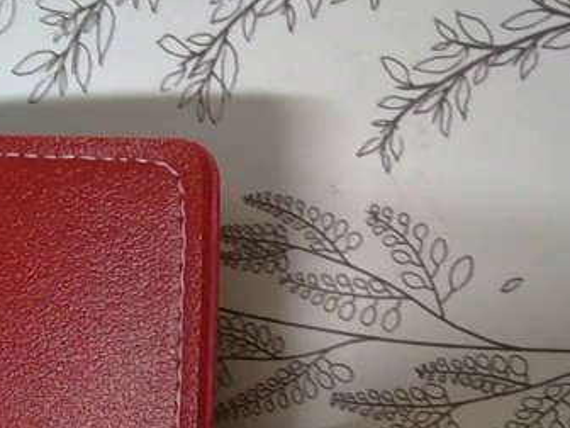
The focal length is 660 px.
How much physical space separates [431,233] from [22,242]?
0.188 feet

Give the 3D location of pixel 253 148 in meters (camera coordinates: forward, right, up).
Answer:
(0.098, -0.005, 0.009)

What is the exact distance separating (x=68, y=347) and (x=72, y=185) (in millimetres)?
23

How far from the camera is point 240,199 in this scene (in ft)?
0.32

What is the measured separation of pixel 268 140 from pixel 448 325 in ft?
0.12

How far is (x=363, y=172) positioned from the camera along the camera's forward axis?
93mm

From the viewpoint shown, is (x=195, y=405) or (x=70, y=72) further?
(x=70, y=72)

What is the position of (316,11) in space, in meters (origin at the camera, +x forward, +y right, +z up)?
(0.096, 0.004, 0.028)

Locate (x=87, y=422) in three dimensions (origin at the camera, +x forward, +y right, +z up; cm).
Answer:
(9.2, -2.8, -3.0)

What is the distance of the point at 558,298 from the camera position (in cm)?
8.5

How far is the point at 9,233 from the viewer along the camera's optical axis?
9.5 centimetres

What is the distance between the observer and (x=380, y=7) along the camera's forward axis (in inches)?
3.67

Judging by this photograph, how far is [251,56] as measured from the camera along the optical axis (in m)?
0.10

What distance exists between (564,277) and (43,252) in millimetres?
71

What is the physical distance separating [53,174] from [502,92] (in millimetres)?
62

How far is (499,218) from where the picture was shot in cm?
8.7

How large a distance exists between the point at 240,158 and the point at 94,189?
21 mm

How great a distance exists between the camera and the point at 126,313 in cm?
9.1

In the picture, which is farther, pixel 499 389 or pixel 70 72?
pixel 70 72

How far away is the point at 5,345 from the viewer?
96mm
